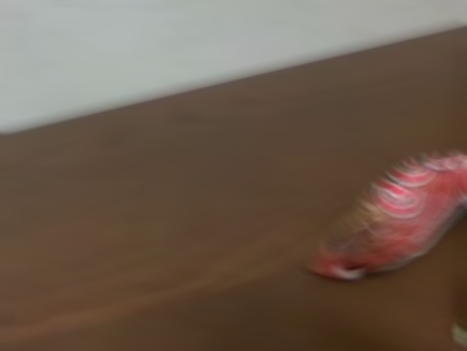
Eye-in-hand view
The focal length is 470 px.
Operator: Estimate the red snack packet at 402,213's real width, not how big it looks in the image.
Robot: approx. 48 mm
